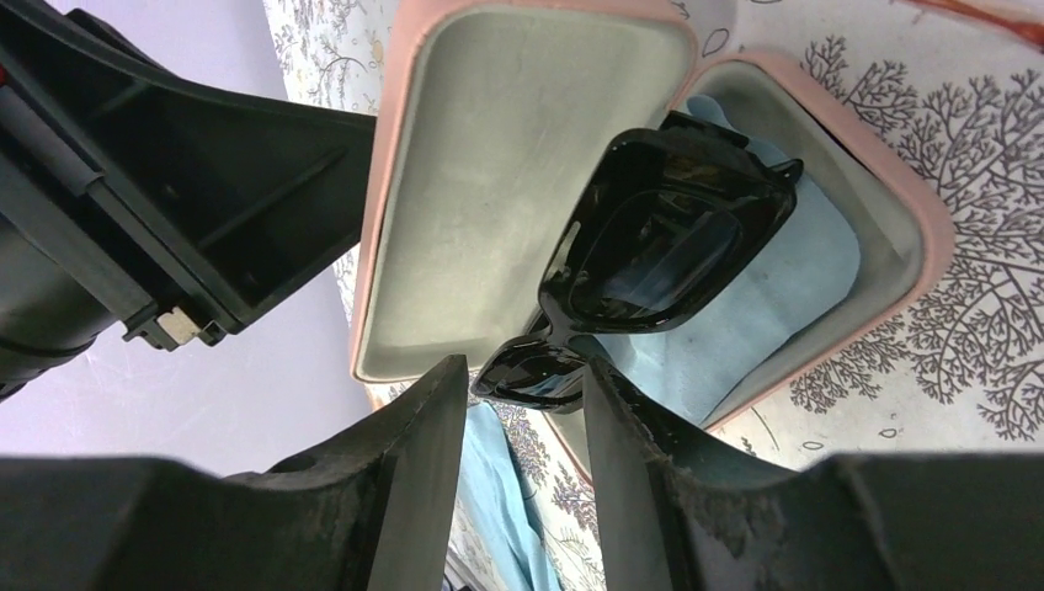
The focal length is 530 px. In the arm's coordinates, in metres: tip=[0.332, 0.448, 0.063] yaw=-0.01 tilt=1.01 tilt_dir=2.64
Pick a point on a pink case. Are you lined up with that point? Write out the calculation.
Pink case: at (758, 80)
Going straight down, the gripper lands at: (559, 353)
Offset right in the image ≈ 0.024 m
Offset up in the image ≈ 0.073 m
Image right, in the arm's axes = (cos(yaw), sin(yaw)) = (cos(-0.01), sin(-0.01)) = (1.000, -0.010)
Image up, in the arm's axes = (-sin(yaw), cos(yaw)) = (0.010, 1.000)
Move = offset right × image right + offset up × image up = 0.024 × (1.000, -0.010) + 0.073 × (0.010, 1.000) = (0.025, 0.073) m
Target = tip + move = (0.332, 0.448) + (0.025, 0.073) = (0.357, 0.521) m
Length of the move = √(0.025² + 0.073²) = 0.077 m
Lined up (within 0.02 m)? 0.077 ≥ 0.02, so no
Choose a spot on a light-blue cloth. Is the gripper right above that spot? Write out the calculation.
Light-blue cloth: at (686, 363)
Going straight down, the gripper lands at: (559, 353)
Offset right in the image ≈ 0.015 m
Offset up in the image ≈ -0.011 m
Image right, in the arm's axes = (cos(yaw), sin(yaw)) = (cos(-0.01), sin(-0.01)) = (1.000, -0.010)
Image up, in the arm's axes = (-sin(yaw), cos(yaw)) = (0.010, 1.000)
Move = offset right × image right + offset up × image up = 0.015 × (1.000, -0.010) + (-0.011) × (0.010, 1.000) = (0.015, -0.011) m
Target = tip + move = (0.332, 0.448) + (0.015, -0.011) = (0.347, 0.437) m
Length of the move = √(0.015² + (-0.011)²) = 0.019 m
Lined up (within 0.02 m)? 0.019 < 0.02, so yes
